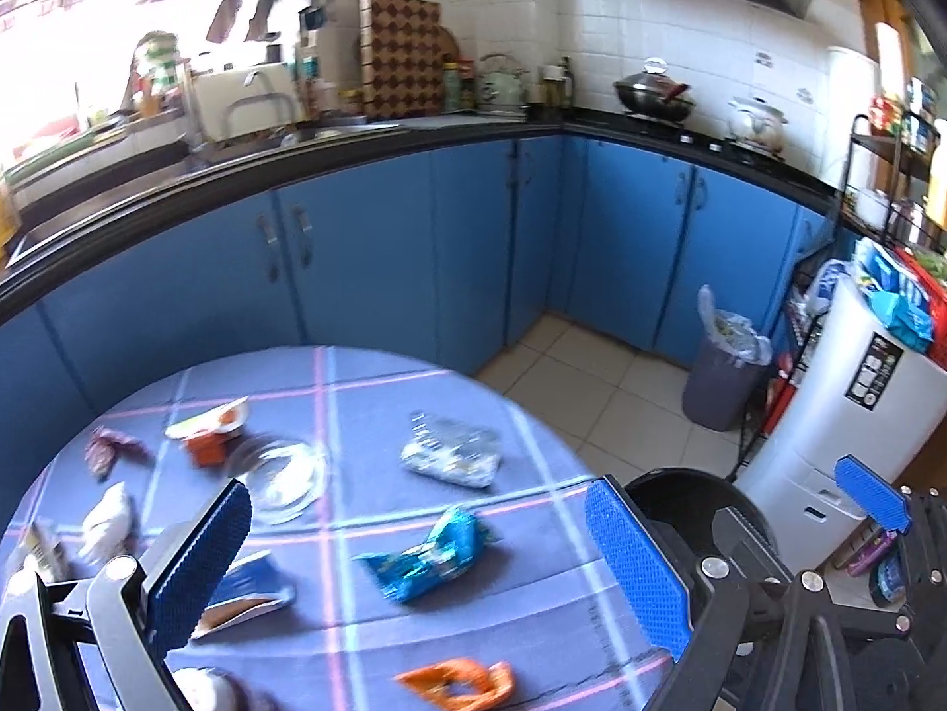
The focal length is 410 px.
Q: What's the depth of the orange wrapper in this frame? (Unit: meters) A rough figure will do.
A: around 0.18 metres
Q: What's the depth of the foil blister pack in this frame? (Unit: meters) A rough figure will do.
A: around 0.32 metres
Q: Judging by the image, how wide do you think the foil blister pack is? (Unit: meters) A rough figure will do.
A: around 0.08 metres
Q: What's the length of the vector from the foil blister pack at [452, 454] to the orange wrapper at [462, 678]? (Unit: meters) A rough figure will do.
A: around 0.18 metres
